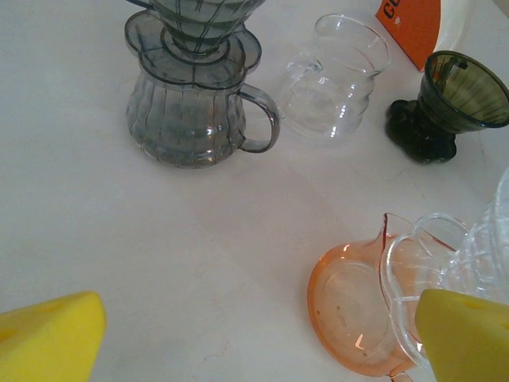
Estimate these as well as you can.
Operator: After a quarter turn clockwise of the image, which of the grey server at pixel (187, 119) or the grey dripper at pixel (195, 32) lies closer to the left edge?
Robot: The grey server.
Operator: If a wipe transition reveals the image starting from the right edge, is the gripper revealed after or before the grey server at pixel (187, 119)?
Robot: Before.
